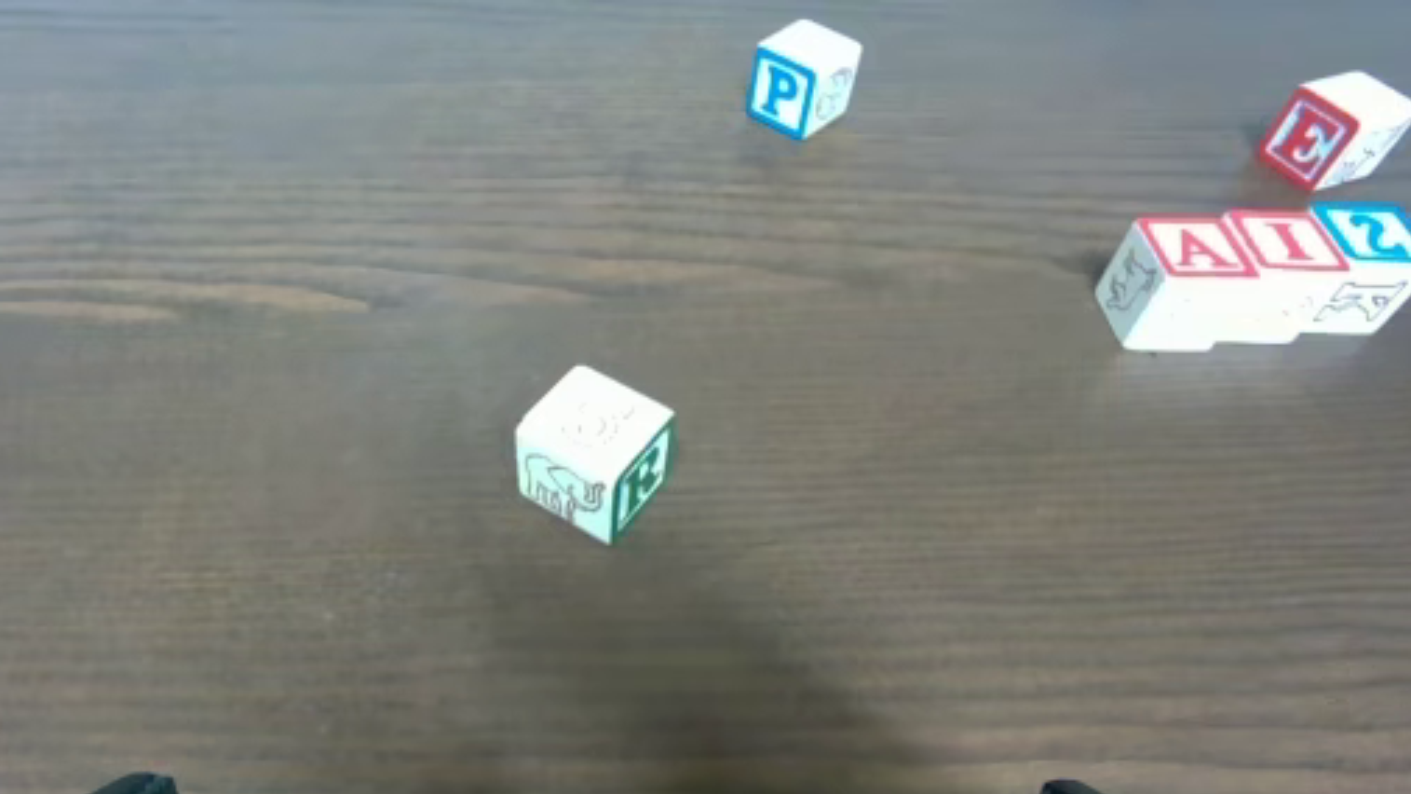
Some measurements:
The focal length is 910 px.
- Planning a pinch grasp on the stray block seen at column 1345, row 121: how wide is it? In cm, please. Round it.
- 4 cm
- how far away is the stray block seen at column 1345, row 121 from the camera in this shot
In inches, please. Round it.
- 13 in
